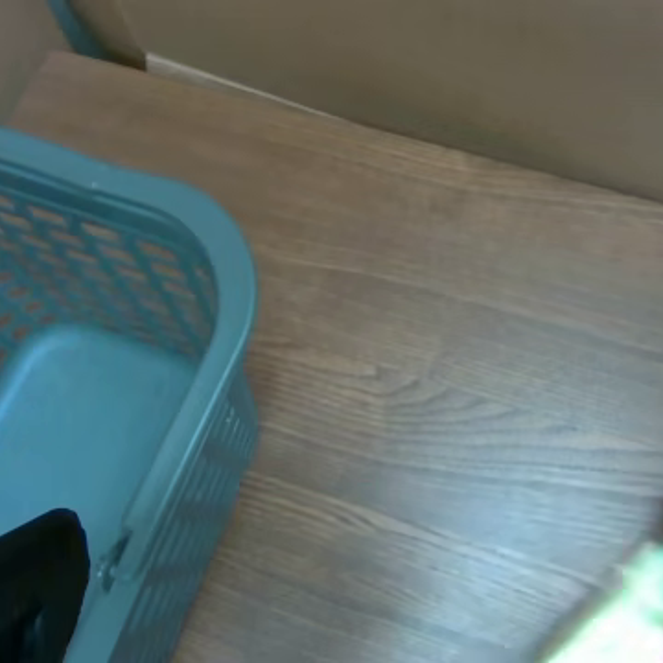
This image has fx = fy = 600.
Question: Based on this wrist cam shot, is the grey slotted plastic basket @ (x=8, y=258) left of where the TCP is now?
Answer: Yes

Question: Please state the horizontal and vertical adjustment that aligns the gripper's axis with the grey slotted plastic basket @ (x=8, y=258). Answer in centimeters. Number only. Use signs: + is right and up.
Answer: [-27.4, -6.8]

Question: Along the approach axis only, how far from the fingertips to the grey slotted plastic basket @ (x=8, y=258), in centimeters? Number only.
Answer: 33.5

